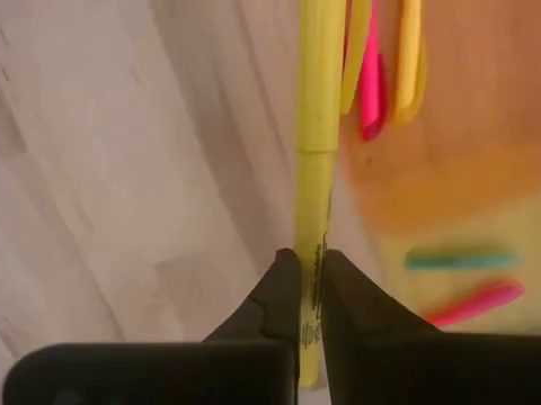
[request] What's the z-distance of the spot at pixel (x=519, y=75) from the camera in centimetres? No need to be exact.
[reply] 24
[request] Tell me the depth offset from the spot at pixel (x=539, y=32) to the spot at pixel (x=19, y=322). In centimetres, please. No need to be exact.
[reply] 5
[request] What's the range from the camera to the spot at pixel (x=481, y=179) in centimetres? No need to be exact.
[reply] 26
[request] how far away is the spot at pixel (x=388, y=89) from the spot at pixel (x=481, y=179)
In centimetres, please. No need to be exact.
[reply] 9
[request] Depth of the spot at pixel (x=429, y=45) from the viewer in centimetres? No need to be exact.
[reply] 23
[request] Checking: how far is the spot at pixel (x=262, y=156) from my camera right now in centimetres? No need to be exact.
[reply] 25
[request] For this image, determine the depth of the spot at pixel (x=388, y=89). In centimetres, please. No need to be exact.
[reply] 23
